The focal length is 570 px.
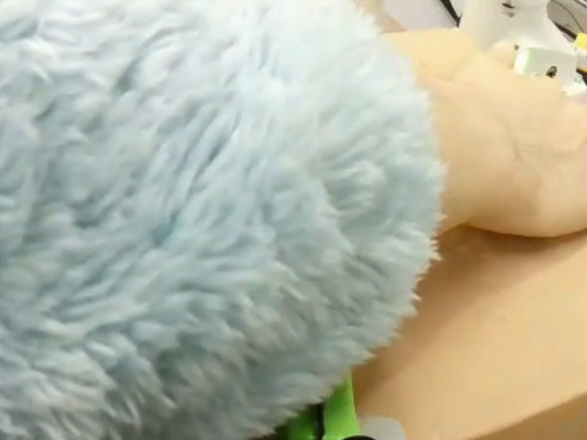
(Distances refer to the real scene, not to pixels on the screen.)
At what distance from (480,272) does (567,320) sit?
0.039 m

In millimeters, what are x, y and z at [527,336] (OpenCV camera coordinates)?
(83, 41, 188)

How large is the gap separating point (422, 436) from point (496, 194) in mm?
85

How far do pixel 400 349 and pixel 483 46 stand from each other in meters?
0.611

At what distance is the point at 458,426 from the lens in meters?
0.164

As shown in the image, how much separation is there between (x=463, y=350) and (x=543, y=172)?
0.078 m

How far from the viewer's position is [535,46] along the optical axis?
679 mm

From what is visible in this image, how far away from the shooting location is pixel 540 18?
666 mm

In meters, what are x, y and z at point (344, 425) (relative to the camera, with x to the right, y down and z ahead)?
(0.011, 0.044, 0.118)

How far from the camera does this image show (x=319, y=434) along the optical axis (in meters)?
0.118

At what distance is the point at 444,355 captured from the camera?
0.601ft

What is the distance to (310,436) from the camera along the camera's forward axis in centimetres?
11.6

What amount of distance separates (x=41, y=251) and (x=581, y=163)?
0.216m

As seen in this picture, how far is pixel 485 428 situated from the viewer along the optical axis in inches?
6.42

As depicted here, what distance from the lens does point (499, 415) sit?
0.166 metres

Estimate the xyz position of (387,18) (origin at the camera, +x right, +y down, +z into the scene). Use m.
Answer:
(0.108, -0.231, 0.622)

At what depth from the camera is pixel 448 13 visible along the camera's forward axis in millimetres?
1833
